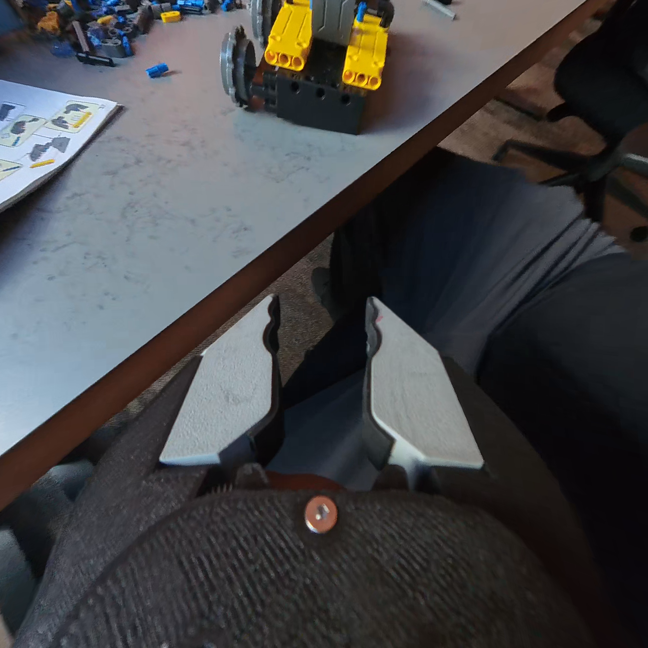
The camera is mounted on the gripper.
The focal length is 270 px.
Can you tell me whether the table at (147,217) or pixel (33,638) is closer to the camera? pixel (33,638)
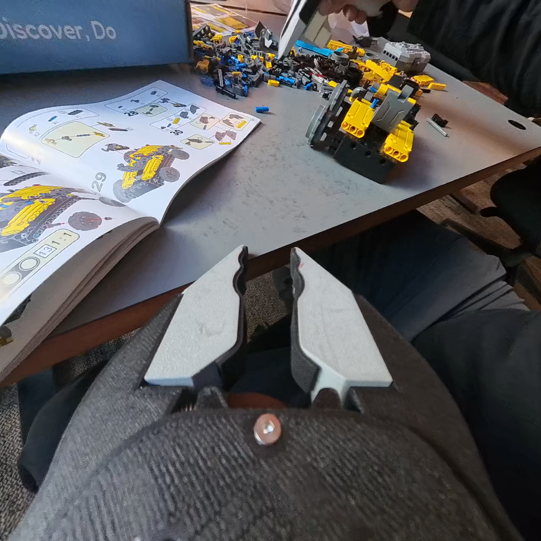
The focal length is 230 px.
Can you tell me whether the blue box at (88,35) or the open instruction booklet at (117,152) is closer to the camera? the open instruction booklet
